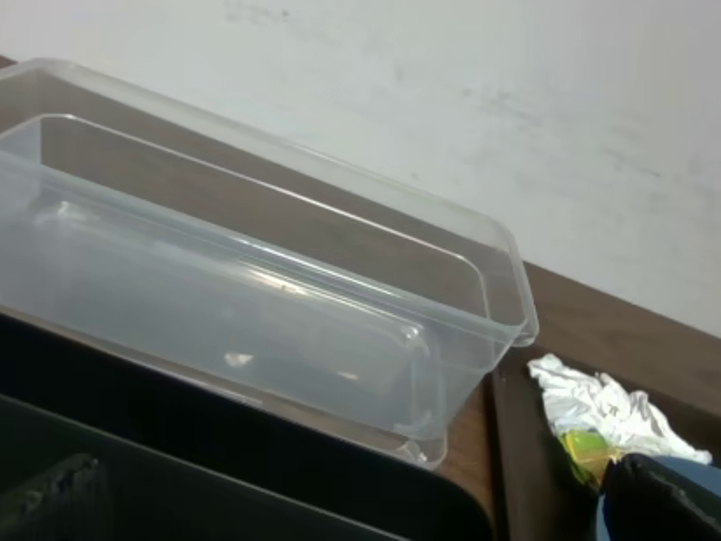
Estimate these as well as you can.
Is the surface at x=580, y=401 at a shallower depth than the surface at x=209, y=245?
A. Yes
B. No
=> B
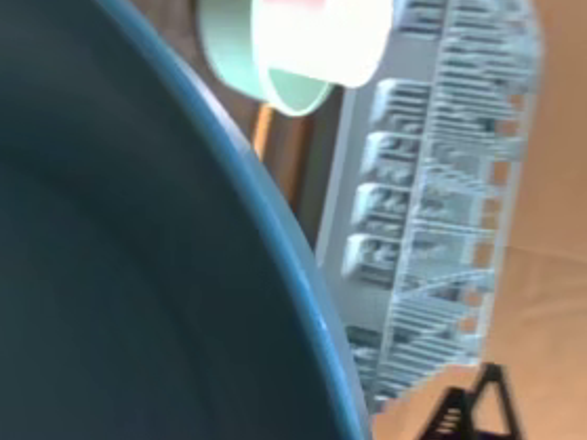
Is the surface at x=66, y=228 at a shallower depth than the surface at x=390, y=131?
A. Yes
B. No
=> A
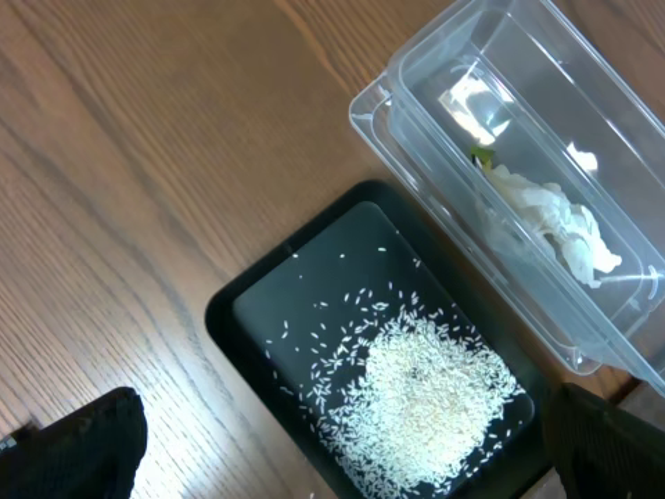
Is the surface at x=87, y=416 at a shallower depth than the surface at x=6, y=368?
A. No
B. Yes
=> B
